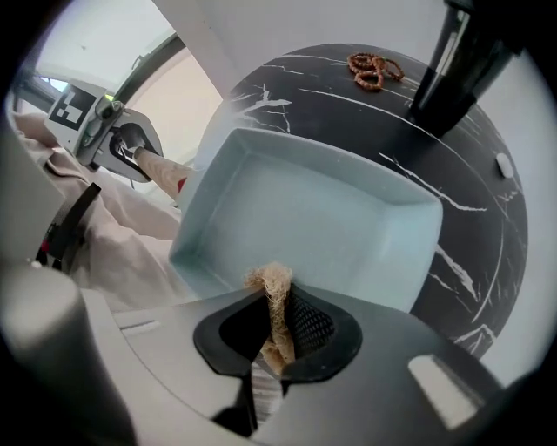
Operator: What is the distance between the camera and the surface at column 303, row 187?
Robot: 0.123m.
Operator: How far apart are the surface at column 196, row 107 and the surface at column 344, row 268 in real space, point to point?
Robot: 1.123m.
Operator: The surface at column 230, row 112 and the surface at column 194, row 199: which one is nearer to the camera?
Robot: The surface at column 194, row 199.
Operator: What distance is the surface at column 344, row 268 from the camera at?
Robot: 0.102m.
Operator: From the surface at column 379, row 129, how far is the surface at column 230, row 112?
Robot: 0.225m.
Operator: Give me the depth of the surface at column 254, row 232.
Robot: 0.127m.
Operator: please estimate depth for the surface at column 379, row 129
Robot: 0.117m.
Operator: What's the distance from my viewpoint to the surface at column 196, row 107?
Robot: 0.626m.
